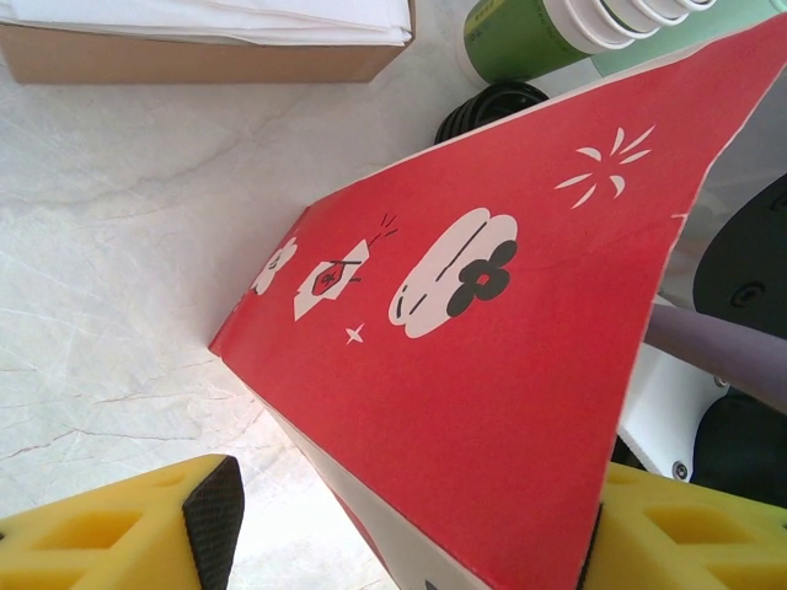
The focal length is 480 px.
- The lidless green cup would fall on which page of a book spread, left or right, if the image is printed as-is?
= right
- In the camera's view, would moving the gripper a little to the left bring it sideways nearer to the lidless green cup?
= no
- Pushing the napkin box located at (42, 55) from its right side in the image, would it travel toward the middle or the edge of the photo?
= the edge
